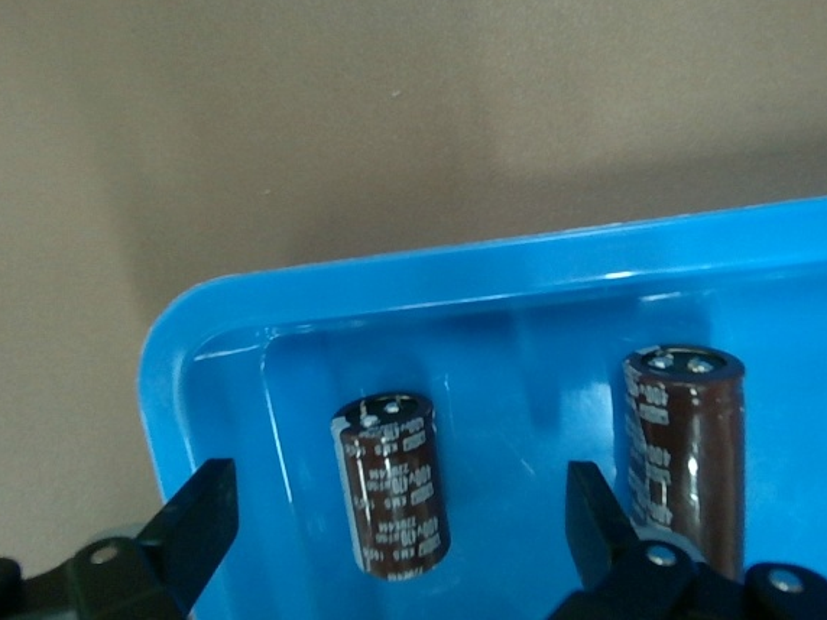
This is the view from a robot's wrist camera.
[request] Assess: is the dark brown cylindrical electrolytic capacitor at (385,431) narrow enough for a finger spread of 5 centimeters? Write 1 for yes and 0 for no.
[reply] 1
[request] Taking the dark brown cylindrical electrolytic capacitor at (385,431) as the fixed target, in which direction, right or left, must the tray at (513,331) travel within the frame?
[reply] left
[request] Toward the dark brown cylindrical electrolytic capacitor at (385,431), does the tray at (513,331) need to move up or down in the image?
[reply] down
